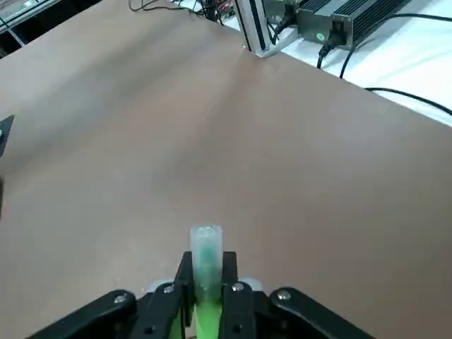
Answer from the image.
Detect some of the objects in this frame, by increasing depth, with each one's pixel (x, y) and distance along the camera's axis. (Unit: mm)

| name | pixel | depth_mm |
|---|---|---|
| black power cable | [336, 37] | 457 |
| black power cable | [289, 18] | 553 |

